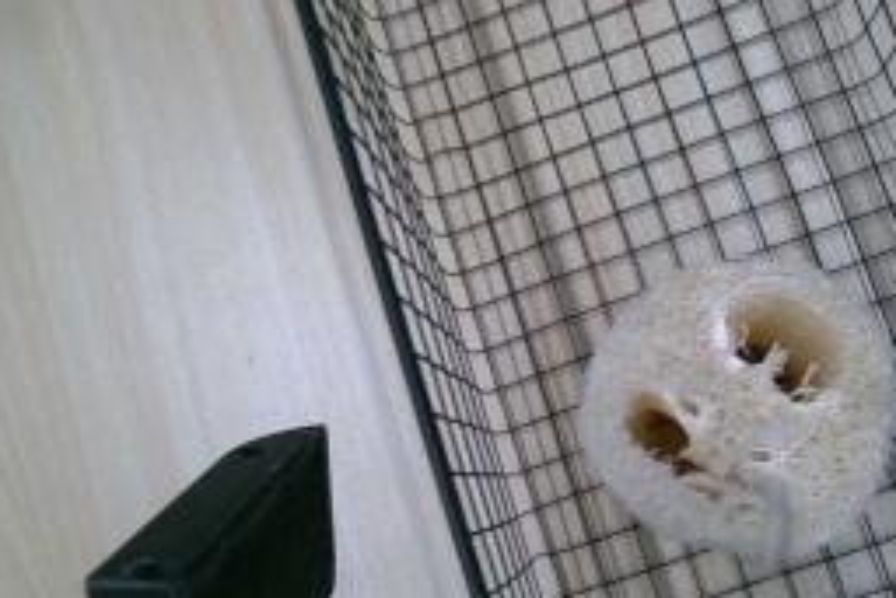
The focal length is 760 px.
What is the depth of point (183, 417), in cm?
24.9
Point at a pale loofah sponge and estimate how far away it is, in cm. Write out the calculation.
Pixel: (740, 368)
Opposite edges: (594, 364), (886, 437)
Size in pixels = √((886 - 594)² + (437 - 364)²) = 301 px
Actual size ≈ 5.7 cm
Depth = focal length × actual size / size in pixels = 760 × 5.7 / 301 = 14.4 cm
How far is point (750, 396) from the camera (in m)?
0.15
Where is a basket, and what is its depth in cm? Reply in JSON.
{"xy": [596, 141], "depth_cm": 24.0}
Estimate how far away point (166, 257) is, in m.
0.26
